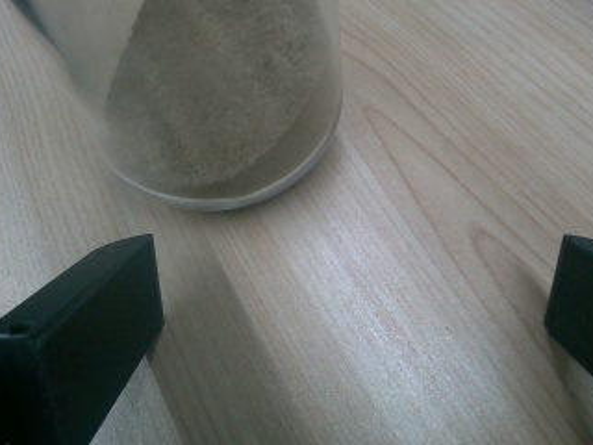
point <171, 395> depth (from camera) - 10.5 centimeters
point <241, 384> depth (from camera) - 10.5 centimeters
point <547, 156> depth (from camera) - 13.1 centimeters
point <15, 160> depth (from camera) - 14.3 centimeters
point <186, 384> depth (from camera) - 10.6 centimeters
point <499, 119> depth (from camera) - 13.9 centimeters
